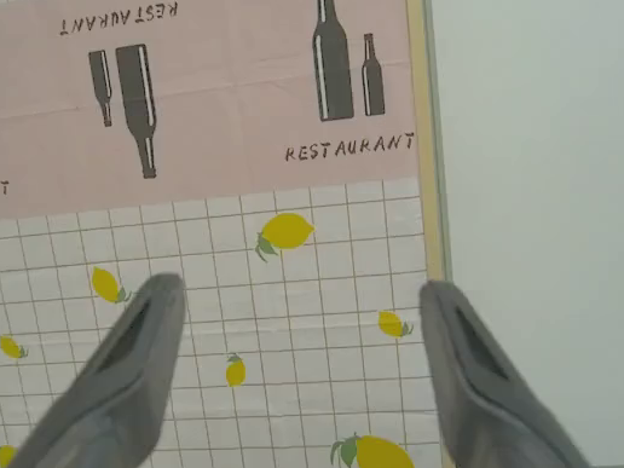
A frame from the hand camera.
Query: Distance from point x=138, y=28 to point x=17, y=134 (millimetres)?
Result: That's roughly 245 millimetres.
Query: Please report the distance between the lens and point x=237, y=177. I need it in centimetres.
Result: 83.4 centimetres, roughly.
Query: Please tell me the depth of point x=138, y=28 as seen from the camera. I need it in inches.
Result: It's about 32.3 inches away.
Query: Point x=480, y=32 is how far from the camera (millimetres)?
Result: Estimated at 917 millimetres.
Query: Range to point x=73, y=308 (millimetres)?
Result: Approximately 898 millimetres.
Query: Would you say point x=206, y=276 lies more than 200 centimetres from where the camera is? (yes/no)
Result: no
